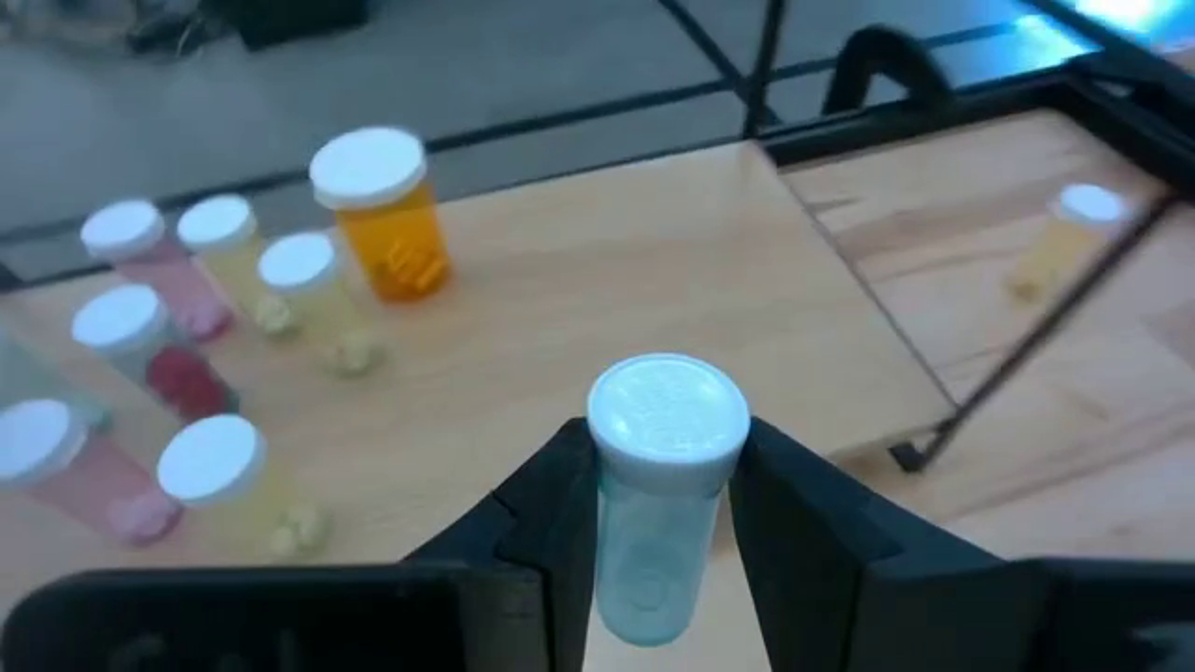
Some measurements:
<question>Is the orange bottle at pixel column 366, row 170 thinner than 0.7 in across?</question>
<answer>no</answer>
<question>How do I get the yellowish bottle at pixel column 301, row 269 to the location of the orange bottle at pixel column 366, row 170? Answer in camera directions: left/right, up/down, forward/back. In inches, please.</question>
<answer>right by 0.5 in, up by 1.7 in, forward by 1.1 in</answer>
